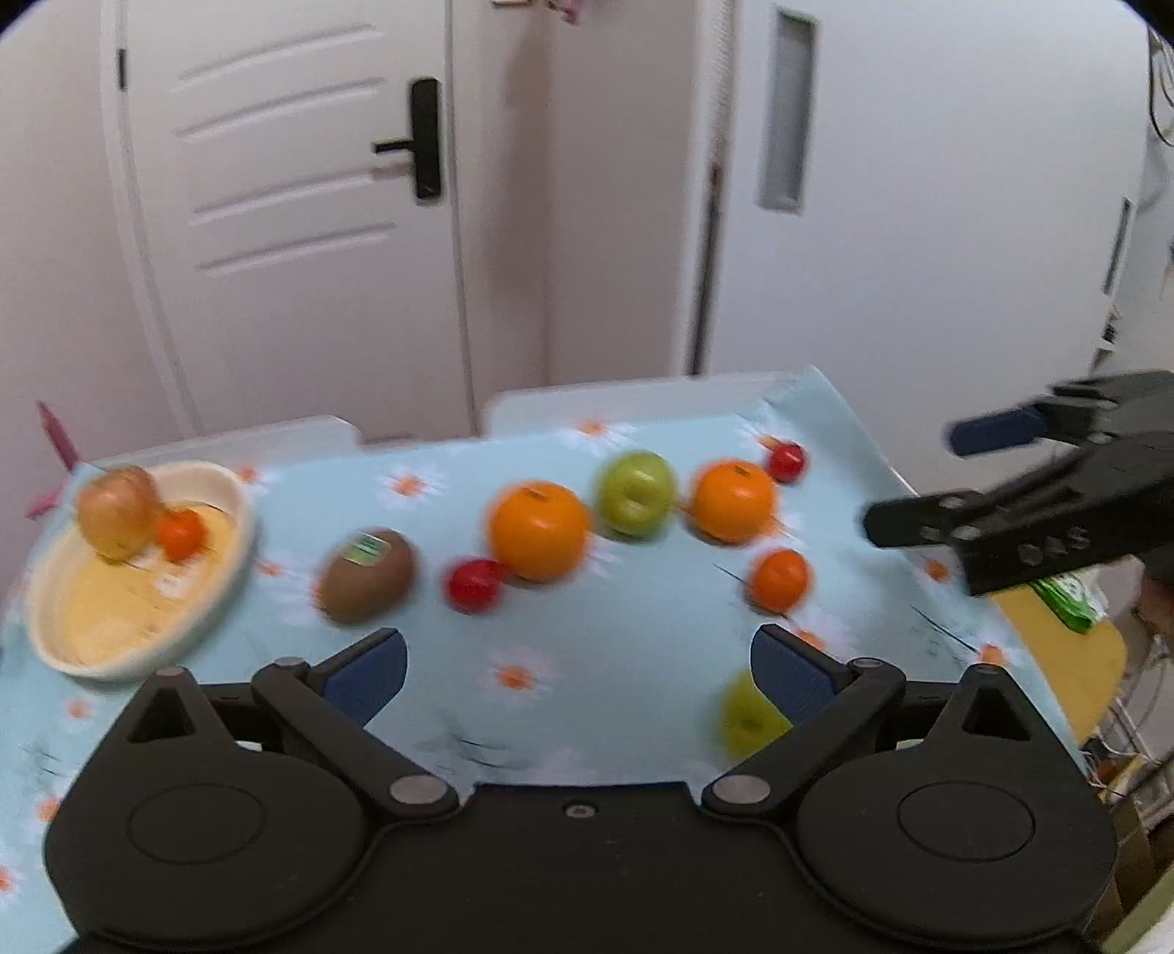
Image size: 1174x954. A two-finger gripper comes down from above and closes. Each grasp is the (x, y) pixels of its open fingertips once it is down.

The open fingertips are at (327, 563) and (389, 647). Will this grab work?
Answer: Yes

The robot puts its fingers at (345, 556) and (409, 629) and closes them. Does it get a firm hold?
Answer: Yes

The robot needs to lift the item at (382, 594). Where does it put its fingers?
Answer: [[313, 631], [425, 548]]

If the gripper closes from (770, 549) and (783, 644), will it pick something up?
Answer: Yes

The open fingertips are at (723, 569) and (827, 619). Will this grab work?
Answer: Yes

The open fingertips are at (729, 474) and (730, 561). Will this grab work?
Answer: Yes

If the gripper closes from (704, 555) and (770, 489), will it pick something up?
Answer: Yes

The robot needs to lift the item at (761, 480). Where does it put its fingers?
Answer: [[679, 482], [775, 556]]

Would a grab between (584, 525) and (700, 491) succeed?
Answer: No

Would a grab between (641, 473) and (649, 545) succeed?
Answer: Yes

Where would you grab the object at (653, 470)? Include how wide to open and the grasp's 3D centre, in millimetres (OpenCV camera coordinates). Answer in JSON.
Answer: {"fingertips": [[589, 481], [686, 533]], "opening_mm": 77, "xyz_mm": [35, -2, 350]}

